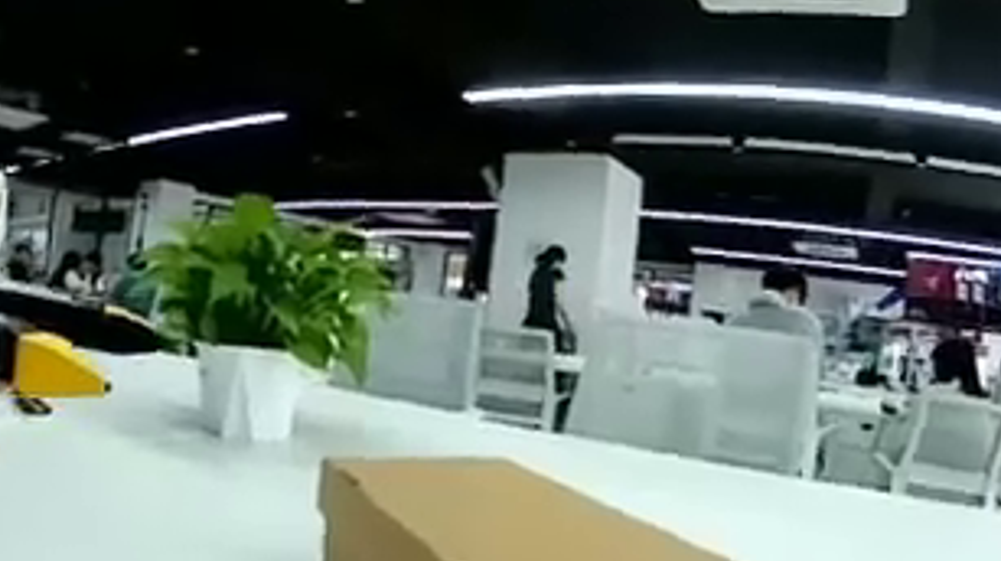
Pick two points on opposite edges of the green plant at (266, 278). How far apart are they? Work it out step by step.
Physical size ≈ 17.4 cm
Edge pixels: (251, 344), (280, 217)
Size in pixels = sqrt((280 - 251)^2 + (344 - 217)^2) = 130 px
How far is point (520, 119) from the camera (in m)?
4.89
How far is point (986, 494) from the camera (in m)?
2.15
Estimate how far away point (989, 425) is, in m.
2.13
